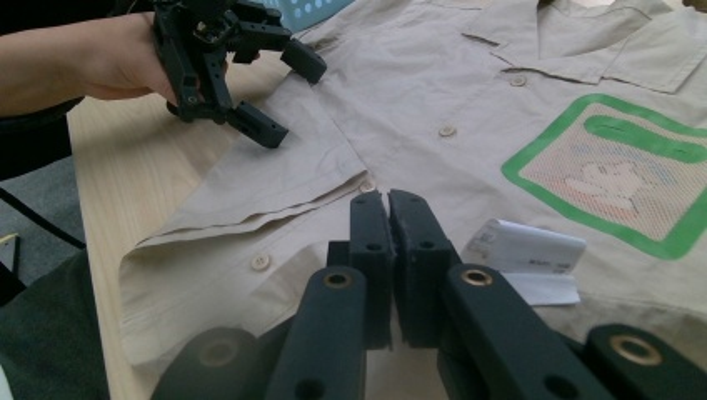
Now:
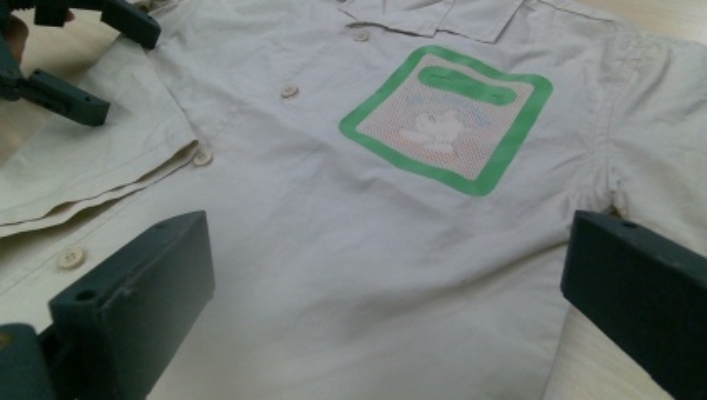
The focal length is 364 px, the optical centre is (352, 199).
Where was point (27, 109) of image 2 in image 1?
[219, 130]
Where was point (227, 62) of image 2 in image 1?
[385, 99]
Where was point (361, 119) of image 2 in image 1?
[523, 164]
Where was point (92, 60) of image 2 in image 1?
[268, 91]
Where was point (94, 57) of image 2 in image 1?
[268, 88]
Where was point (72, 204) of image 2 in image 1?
[261, 215]
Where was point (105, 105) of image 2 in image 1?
[284, 132]
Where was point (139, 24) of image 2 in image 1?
[310, 62]
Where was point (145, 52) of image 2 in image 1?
[310, 86]
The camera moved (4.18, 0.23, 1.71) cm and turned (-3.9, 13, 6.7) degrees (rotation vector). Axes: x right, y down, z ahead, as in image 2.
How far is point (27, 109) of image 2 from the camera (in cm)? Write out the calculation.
Match in image 1: (219, 130)
Lens distortion: small
Without the rotation = (219, 130) rotated by (3.9, -13, -6.7) degrees = (102, 117)
Shift in x = 102 - 27 = 75 px
Pixels from centre = 102 - 352 = -250 px
Depth = (focal length × move right - pixels from centre × move ahead) / shift = (364 × 4.18 - (-250) × 1.71) / 75 = (1521.52 - (-427.5)) / 75 = 1949.02 / 75 = 26.0 cm
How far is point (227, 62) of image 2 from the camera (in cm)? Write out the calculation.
Match in image 1: (385, 99)
Lens distortion: small
Without the rotation = (385, 99) rotated by (3.9, -13, -6.7) degrees = (288, 72)
Shift in x = 288 - 227 = 61 px
Pixels from centre = 288 - 352 = -64 px
Depth = (focal length × move right - pixels from centre × move ahead) / shift = (364 × 4.18 - (-64) × 1.71) / 61 = (1521.52 - (-109.44)) / 61 = 1630.96 / 61 = 26.7 cm
